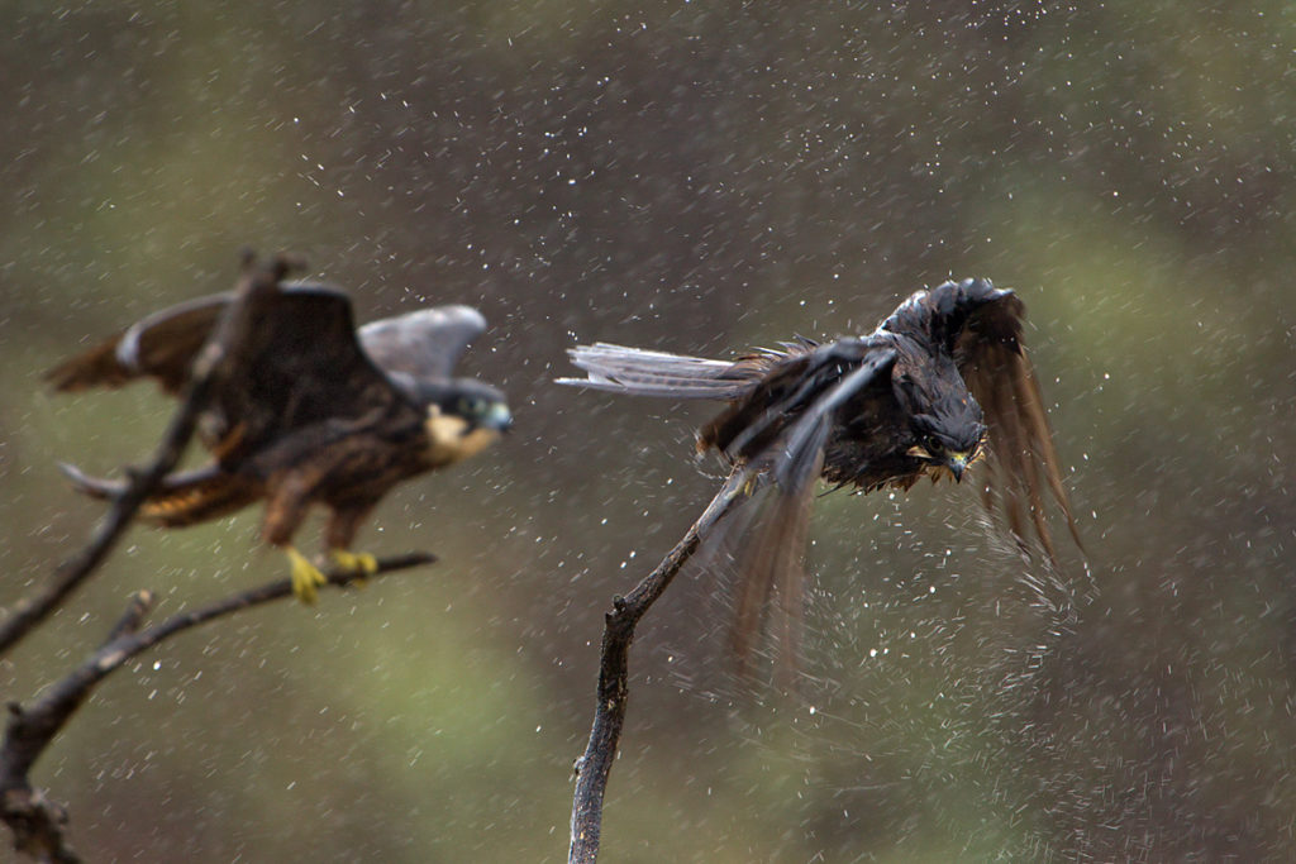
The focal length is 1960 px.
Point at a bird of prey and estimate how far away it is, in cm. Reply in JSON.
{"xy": [865, 424], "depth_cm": 142.8}
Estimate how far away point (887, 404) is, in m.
1.427
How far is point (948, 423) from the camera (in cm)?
142.1
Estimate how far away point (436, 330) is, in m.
1.104
